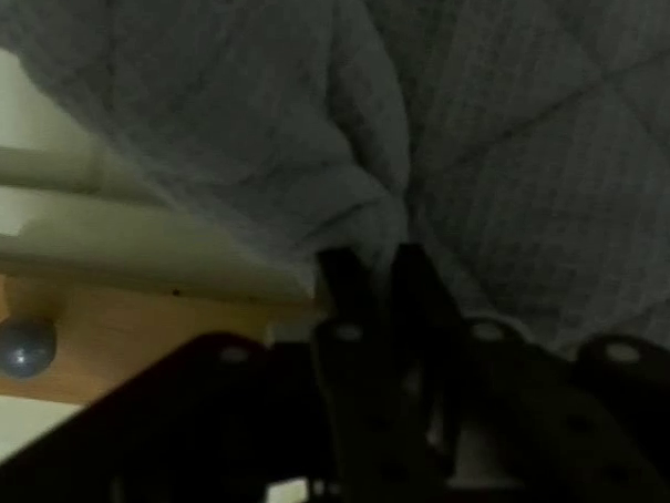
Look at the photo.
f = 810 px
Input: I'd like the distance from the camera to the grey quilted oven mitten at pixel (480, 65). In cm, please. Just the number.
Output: 19.2
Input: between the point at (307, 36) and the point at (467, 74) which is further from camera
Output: point at (467, 74)
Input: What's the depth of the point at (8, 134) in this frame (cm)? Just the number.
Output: 27.9
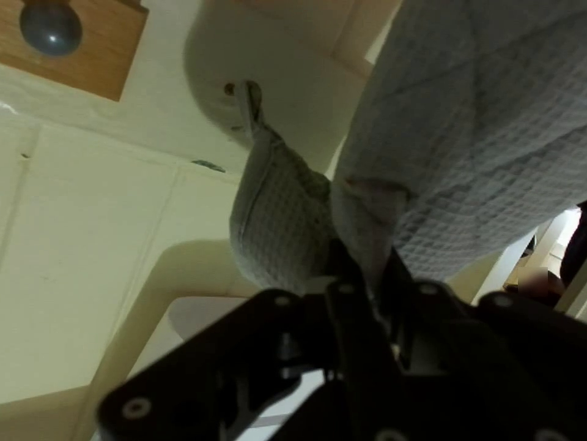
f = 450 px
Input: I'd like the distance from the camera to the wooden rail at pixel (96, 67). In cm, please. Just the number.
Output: 19.1
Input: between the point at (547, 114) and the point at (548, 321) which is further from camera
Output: point at (547, 114)
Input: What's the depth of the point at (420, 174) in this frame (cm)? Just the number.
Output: 15.3
